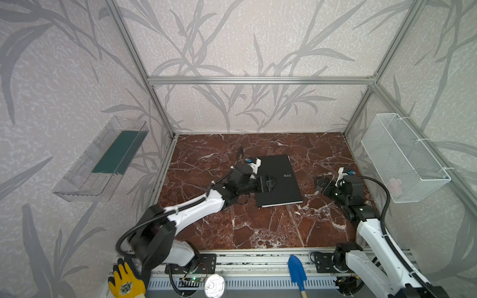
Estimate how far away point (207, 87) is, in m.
1.013
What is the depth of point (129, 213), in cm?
85.6
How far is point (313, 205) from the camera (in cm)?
93.1
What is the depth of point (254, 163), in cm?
75.0
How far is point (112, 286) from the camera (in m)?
0.691
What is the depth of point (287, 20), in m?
0.779
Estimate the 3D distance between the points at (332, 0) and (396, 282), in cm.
95.2
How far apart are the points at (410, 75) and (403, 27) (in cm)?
20.2
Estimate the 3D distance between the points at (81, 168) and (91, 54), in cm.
40.3
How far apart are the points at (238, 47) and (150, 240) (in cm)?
83.8
